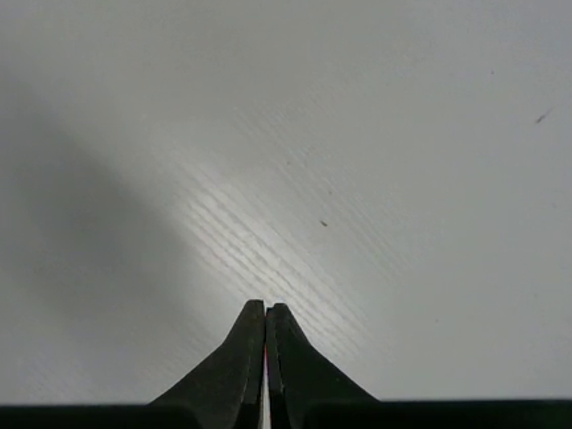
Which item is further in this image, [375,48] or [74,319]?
[375,48]

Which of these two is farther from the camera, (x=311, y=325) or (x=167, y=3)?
(x=311, y=325)

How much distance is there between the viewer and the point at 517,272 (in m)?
0.341

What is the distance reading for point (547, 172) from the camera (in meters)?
0.344

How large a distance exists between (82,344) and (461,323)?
230 mm

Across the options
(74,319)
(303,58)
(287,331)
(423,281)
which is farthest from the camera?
(423,281)

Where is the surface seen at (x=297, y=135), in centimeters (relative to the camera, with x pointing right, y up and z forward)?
(0.6, 4.5, 30.4)

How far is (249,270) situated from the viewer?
29.9cm

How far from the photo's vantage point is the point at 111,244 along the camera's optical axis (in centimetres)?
28.1

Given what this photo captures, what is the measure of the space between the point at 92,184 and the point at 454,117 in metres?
0.219

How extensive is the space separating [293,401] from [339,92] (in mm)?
254

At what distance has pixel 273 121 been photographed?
0.301m

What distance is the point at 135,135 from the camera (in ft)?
0.928

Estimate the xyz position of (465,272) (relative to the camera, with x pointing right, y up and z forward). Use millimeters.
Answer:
(114, -37, 332)

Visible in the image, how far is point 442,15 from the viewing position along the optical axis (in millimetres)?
324

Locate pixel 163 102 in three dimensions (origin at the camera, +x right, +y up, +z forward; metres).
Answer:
(-0.067, 0.061, 0.286)

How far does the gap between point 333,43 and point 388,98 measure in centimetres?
4.7

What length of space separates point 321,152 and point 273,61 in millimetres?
58

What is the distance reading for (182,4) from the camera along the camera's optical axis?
0.942 feet

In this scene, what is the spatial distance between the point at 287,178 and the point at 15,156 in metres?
0.147

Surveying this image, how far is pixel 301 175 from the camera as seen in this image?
0.305 metres

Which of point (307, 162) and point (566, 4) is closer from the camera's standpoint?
point (307, 162)

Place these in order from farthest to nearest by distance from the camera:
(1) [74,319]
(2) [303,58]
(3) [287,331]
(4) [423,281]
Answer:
(4) [423,281], (2) [303,58], (1) [74,319], (3) [287,331]
